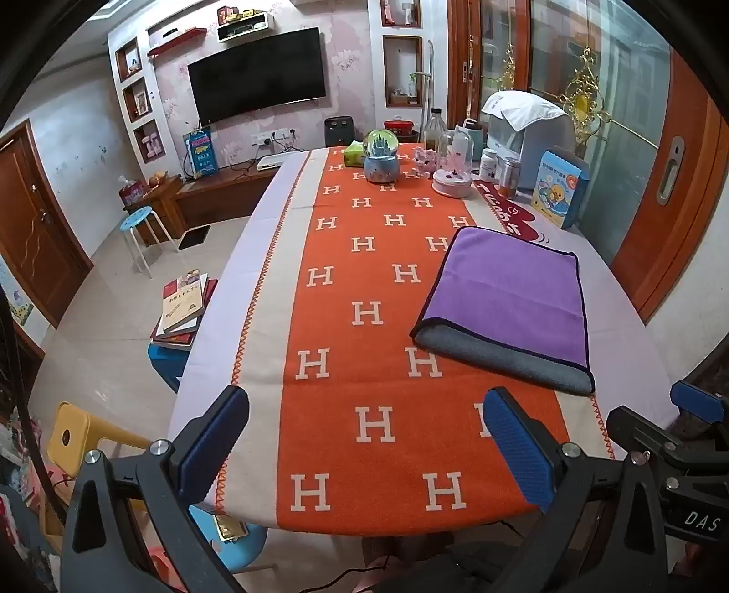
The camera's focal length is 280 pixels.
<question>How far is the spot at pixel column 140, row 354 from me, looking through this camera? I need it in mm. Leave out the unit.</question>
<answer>1298</answer>
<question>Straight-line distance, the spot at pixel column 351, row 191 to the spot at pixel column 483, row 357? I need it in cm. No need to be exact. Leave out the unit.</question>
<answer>56</answer>
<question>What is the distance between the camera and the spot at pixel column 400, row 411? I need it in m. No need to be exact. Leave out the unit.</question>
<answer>0.33</answer>
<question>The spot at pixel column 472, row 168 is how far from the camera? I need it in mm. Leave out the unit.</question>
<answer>819</answer>
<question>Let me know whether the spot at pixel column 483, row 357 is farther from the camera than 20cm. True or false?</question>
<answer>True</answer>
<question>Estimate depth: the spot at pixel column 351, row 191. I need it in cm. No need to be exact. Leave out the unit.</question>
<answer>71</answer>
